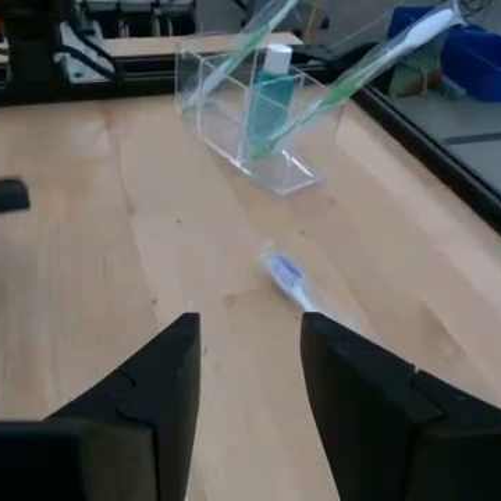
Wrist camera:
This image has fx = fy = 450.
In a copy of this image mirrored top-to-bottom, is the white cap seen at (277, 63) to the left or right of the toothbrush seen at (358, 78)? left
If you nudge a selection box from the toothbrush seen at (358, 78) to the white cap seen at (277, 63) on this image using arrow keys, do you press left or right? left
